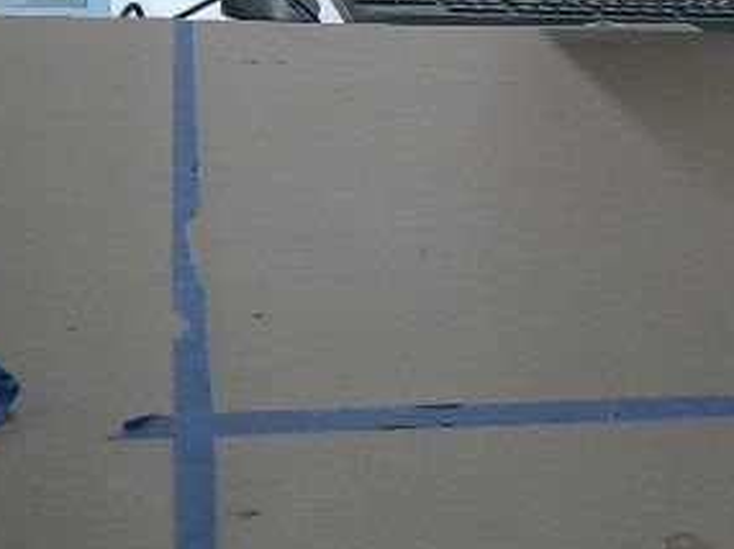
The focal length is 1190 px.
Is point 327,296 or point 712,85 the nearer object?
point 327,296

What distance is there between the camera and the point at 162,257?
394mm

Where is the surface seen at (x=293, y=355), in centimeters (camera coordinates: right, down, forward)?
(-2.1, 2.3, 34.4)

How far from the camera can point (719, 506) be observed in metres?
0.293

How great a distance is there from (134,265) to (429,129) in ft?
0.605

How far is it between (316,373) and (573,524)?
0.290 ft

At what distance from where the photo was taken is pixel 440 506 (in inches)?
11.25

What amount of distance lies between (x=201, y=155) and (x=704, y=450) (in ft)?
0.809

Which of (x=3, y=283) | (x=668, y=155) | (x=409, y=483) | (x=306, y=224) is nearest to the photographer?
(x=409, y=483)

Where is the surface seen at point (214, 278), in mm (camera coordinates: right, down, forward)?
(-49, 1, 384)

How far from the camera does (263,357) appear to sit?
0.341 metres

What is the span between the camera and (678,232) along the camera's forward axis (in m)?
0.443

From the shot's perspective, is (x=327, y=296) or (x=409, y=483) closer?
(x=409, y=483)

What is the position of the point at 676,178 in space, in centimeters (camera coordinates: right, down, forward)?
(12.9, -4.0, 49.2)

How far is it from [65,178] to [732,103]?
0.331 meters

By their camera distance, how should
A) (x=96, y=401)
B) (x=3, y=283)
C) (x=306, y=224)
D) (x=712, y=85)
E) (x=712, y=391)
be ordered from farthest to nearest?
(x=712, y=85), (x=306, y=224), (x=3, y=283), (x=712, y=391), (x=96, y=401)

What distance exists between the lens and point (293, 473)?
0.963 feet

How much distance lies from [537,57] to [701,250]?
0.781 ft

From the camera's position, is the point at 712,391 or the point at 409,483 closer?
the point at 409,483

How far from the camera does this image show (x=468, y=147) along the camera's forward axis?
0.510m

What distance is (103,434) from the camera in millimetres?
303

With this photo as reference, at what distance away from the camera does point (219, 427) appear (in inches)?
12.19

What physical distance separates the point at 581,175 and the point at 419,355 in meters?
0.169
